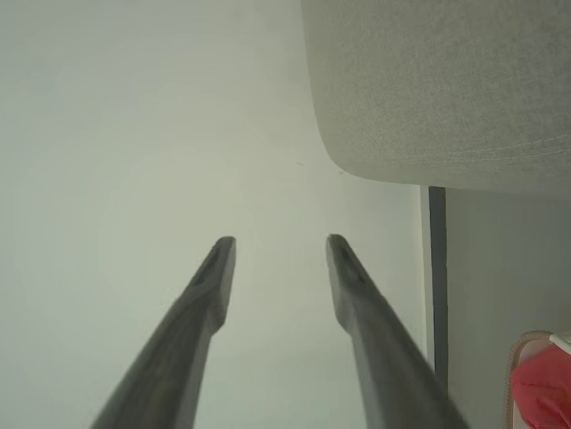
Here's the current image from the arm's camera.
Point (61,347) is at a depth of 62cm.
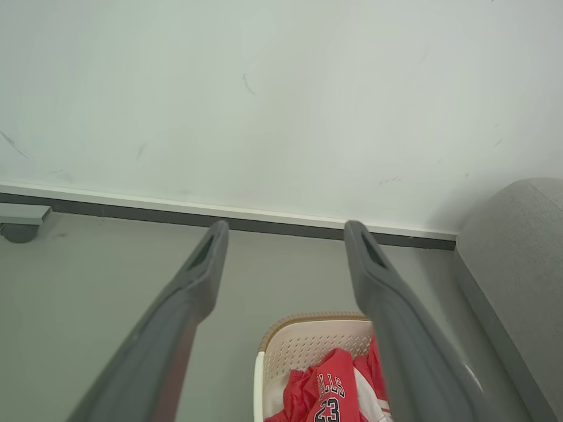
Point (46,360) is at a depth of 44cm.
